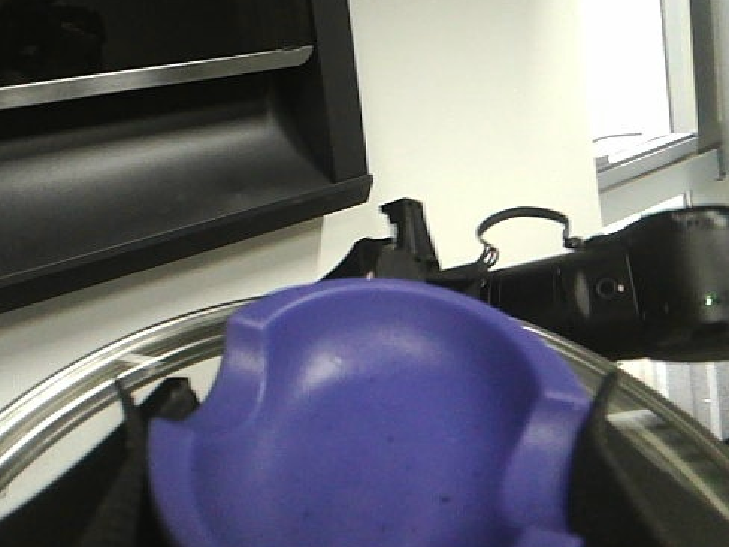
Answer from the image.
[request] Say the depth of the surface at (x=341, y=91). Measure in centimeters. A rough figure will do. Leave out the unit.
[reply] 56
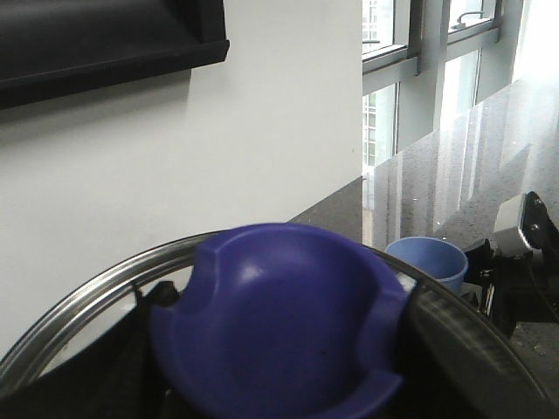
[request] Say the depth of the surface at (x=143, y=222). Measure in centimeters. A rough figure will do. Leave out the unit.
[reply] 53
